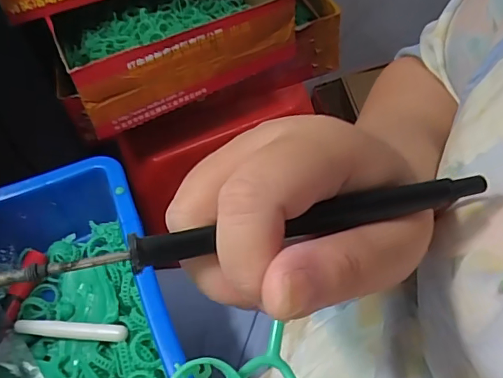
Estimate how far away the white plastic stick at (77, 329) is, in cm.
32.4
